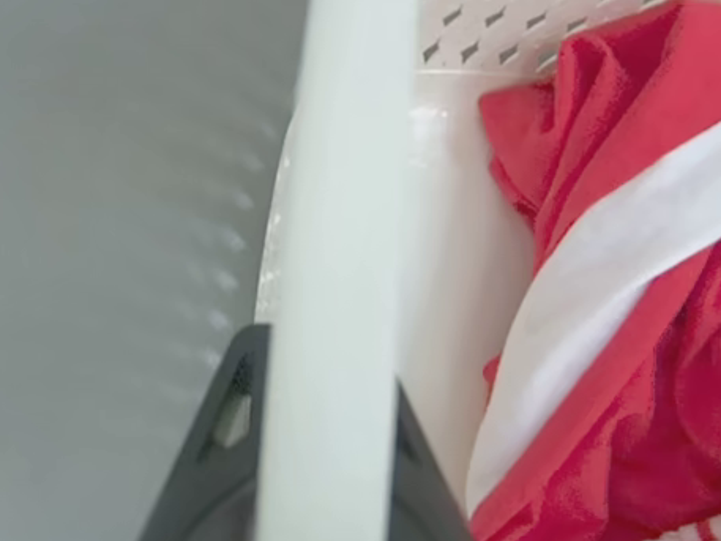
How far off is the spot at pixel <710, 158> from whoever took this picture? Use m. -> 0.176 m
In this picture, how far from the camera is the spot at pixel <112, 216>? Use m. -> 0.213 m
Given the spot at pixel <625, 368> and the spot at pixel <21, 339>, return the one closer to the camera. -> the spot at pixel <625, 368>
